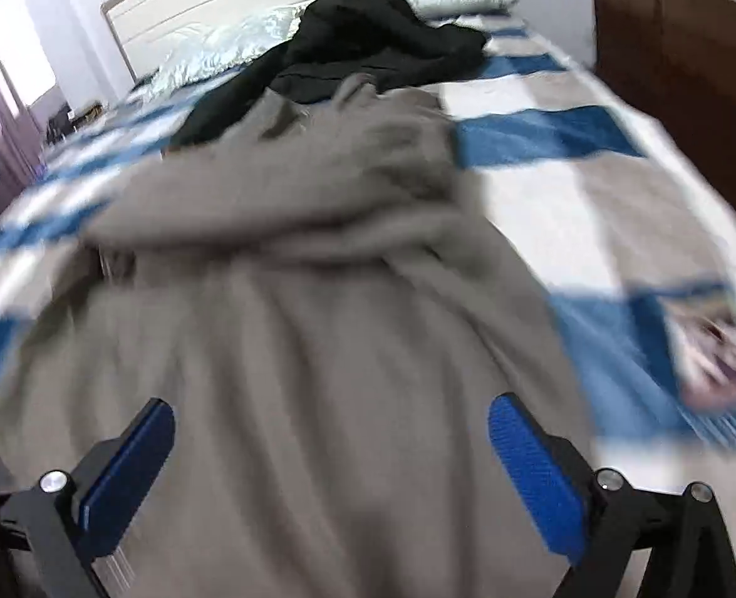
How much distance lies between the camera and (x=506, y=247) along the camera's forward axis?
0.245 m

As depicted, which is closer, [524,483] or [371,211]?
[524,483]

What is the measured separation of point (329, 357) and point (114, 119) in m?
1.582

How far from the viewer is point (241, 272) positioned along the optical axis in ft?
1.063

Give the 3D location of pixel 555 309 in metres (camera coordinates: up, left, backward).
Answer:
(-0.007, -0.126, -0.237)

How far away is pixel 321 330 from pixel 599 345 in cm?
18.3

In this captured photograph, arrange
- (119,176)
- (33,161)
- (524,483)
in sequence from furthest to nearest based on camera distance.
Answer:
1. (33,161)
2. (119,176)
3. (524,483)

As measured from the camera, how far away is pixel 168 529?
17.3 cm

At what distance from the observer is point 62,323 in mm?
355

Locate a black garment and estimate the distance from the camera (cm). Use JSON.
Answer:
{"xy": [362, 38], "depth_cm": 65.0}

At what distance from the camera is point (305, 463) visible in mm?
183

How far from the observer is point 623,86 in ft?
2.415

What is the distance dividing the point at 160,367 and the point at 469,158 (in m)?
0.371

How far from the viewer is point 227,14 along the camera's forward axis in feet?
4.278

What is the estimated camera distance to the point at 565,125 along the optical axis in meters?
0.394

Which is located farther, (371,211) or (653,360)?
(371,211)

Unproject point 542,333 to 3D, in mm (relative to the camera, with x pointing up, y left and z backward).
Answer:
(-20, -101, -205)
